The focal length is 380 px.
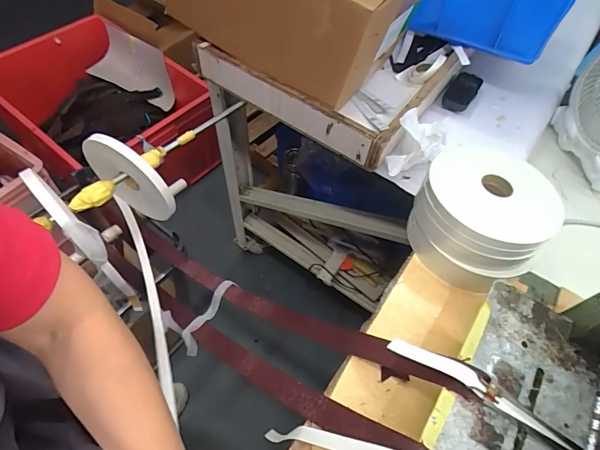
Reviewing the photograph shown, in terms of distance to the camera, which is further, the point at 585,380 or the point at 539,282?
the point at 539,282

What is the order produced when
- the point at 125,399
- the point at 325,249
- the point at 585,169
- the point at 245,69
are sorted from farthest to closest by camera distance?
the point at 325,249 > the point at 585,169 > the point at 245,69 > the point at 125,399

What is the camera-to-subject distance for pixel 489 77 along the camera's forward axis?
74.2 cm

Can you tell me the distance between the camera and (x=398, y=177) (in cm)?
60.7

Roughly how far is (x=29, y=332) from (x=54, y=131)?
163.5 cm

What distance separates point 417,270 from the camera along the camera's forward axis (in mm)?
512

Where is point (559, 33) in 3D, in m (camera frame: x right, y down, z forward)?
(0.612, -0.450, 0.884)

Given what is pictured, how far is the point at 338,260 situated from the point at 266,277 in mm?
447

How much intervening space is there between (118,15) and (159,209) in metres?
1.388

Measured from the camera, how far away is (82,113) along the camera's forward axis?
1.512 m

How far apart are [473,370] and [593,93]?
25.16 inches

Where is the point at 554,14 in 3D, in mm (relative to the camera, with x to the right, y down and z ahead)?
(427, -355, 632)

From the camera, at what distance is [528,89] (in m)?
0.755

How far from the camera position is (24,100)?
1599mm

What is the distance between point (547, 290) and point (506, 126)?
33.7 centimetres

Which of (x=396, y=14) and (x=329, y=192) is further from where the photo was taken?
(x=329, y=192)

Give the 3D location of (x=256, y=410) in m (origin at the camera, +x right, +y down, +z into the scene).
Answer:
(-0.133, 0.559, 1.132)

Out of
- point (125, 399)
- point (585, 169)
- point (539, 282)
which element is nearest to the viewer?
point (125, 399)

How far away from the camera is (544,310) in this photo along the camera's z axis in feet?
1.302

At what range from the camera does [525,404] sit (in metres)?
0.340

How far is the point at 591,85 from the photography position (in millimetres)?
699

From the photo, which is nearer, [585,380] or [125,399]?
[125,399]

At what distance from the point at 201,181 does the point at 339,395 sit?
129.0cm
